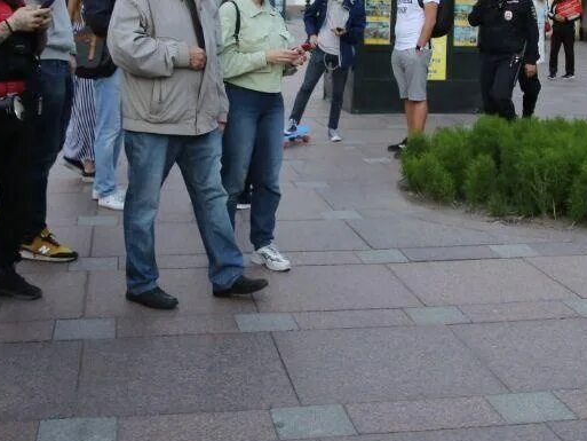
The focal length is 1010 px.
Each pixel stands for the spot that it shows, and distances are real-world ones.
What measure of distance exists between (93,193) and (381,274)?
10.0ft

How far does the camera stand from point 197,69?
502cm

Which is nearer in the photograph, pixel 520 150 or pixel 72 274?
pixel 72 274

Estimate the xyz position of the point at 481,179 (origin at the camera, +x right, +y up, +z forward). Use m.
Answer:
(1.35, 0.30, 7.33)

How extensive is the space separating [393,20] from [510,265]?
743 centimetres

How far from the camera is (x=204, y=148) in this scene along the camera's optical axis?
520 centimetres

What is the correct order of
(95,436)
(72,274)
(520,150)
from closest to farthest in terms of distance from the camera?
(95,436) → (72,274) → (520,150)

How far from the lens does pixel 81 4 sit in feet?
24.2

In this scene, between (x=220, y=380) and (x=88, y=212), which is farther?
(x=88, y=212)

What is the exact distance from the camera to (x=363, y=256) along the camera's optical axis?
6267mm

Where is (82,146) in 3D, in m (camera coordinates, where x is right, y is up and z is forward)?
(-1.87, 0.66, 8.85)

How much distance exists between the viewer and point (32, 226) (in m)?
6.02

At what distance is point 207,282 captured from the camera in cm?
569

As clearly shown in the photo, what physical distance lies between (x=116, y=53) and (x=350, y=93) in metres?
8.81

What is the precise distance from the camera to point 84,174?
8717 mm

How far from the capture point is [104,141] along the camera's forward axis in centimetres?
763

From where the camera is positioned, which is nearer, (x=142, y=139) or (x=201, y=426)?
(x=201, y=426)

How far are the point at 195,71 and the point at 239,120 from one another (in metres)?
0.74

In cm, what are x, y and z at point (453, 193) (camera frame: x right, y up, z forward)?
(119, 21, 755)

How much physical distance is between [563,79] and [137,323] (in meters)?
16.8

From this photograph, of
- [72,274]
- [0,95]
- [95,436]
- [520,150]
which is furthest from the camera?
[520,150]

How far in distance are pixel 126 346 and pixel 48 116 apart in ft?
5.61

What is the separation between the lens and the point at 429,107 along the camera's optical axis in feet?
43.4
